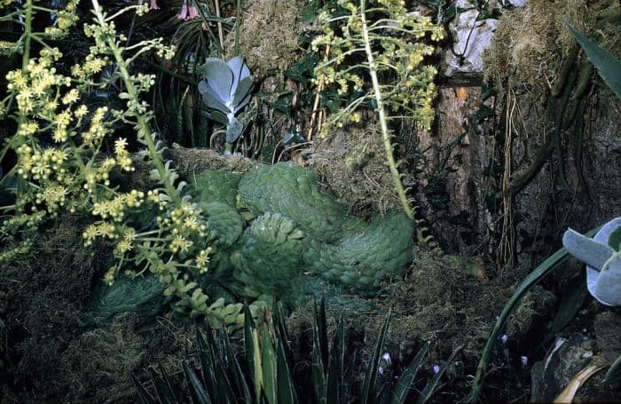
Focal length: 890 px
- How wide is the silver-grey succulent seen at (227, 90) where the fingers would close on it in m? Roughly is fine.
= 0.1
- What's the z-distance of the broad green leaf seen at (569, 304) from the camera in m? Roughly is fine.
= 1.4
- Tell me how far into the scene the silver-grey succulent seen at (227, 90) sits, measured from the camera. In m, please. Roughly is fine.
= 1.7
